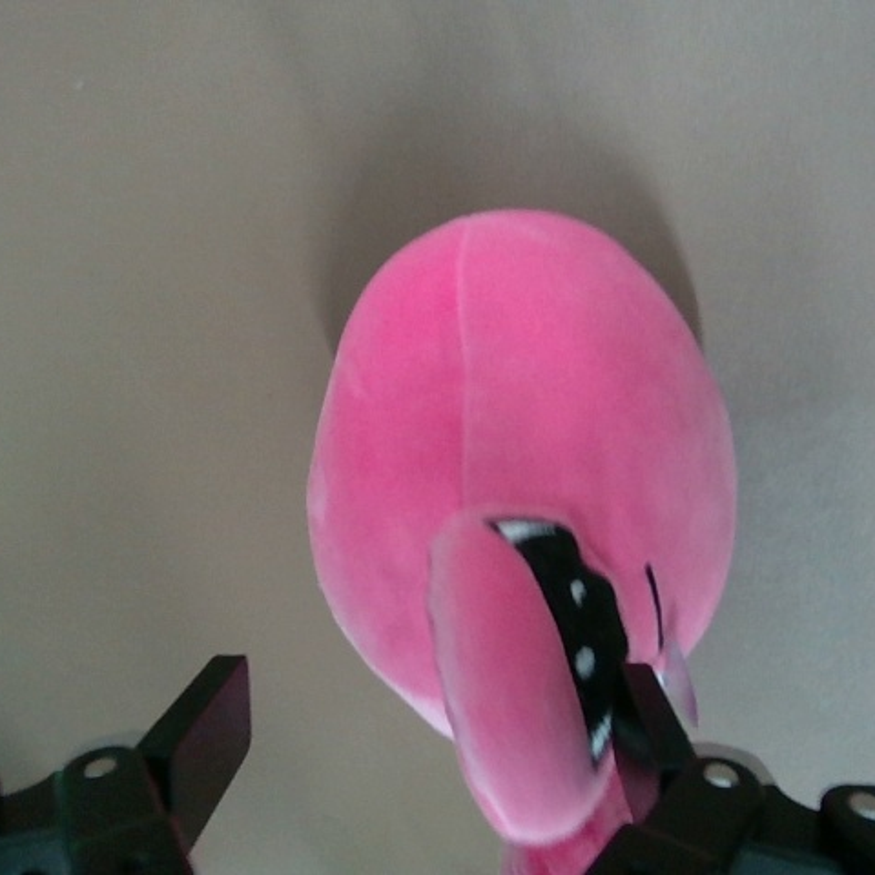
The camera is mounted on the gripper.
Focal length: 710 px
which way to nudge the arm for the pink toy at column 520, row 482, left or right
The pink toy at column 520, row 482? right.
